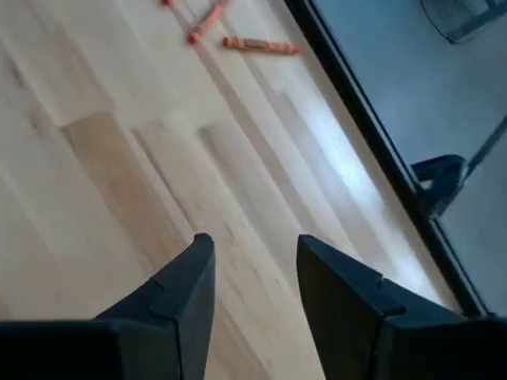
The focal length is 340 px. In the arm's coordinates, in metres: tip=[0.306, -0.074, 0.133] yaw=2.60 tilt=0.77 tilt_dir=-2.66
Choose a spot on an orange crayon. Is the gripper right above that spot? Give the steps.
Orange crayon: at (240, 43)
Spot straight below the gripper: (149, 268)
Offset right in the image ≈ 0.071 m
Offset up in the image ≈ 0.205 m
Image right, in the arm's axes = (cos(yaw), sin(yaw)) = (cos(2.60), sin(2.60)) = (-0.857, 0.516)
Image up, in the arm's axes = (-sin(yaw), cos(yaw)) = (-0.516, -0.857)
Move = offset right × image right + offset up × image up = 0.071 × (-0.857, 0.516) + 0.205 × (-0.516, -0.857) = (-0.167, -0.139) m
Goal = tip + move = (0.306, -0.074) + (-0.167, -0.139) = (0.139, -0.213) m
Distance to move = √((-0.167)² + (-0.139)²) = 0.217 m
Lined up (within 0.02 m)? 0.217 ≥ 0.02, so no
